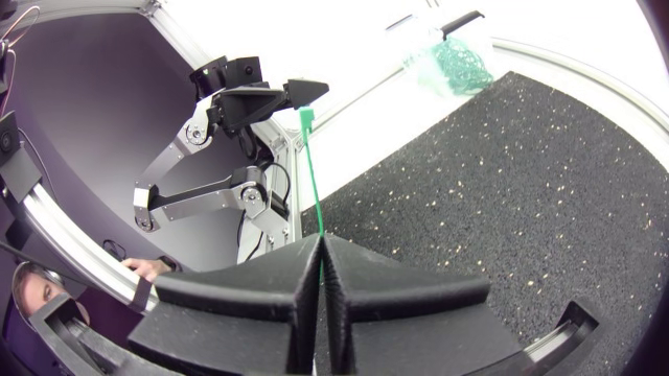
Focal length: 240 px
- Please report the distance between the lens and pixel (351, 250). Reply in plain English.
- Seen from the camera, pixel (351, 250) lies at a depth of 76 mm.
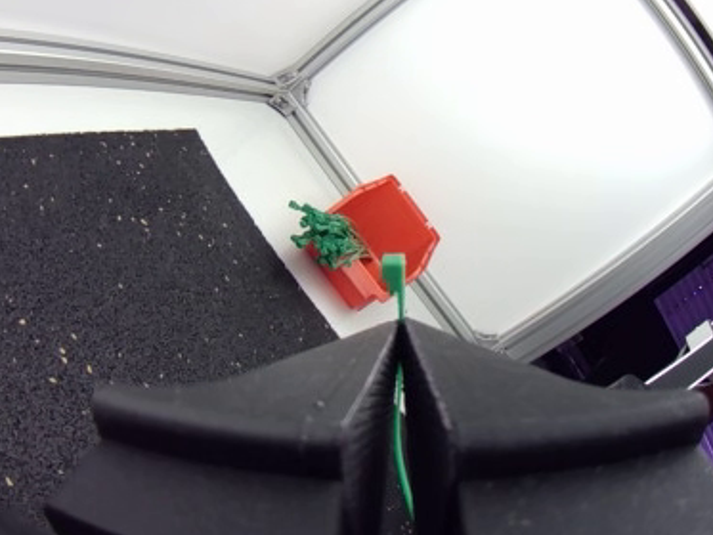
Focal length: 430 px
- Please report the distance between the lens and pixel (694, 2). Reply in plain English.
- Seen from the camera, pixel (694, 2) lies at a depth of 499 mm.
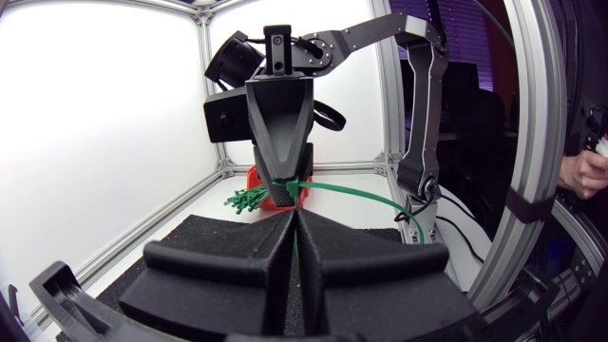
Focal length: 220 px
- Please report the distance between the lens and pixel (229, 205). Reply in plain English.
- Seen from the camera, pixel (229, 205) lies at a depth of 674 mm.
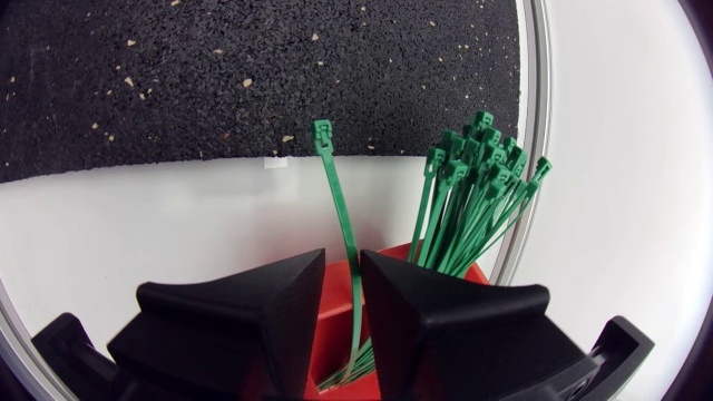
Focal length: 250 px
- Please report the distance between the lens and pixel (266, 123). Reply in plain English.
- Seen from the camera, pixel (266, 123) lies at a depth of 126 mm.
